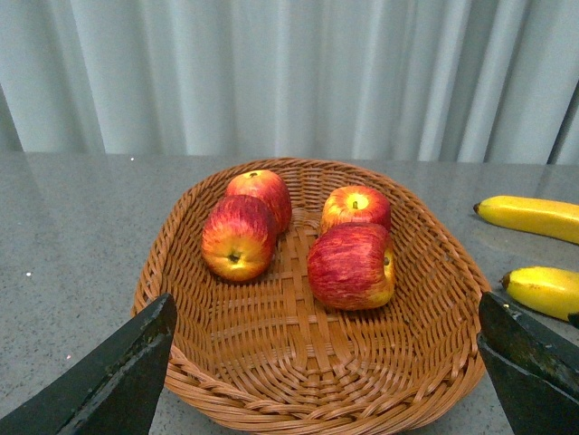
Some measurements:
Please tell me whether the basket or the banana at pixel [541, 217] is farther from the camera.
banana
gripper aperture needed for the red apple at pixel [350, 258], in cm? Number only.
6.7
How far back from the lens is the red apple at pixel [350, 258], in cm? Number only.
25.6
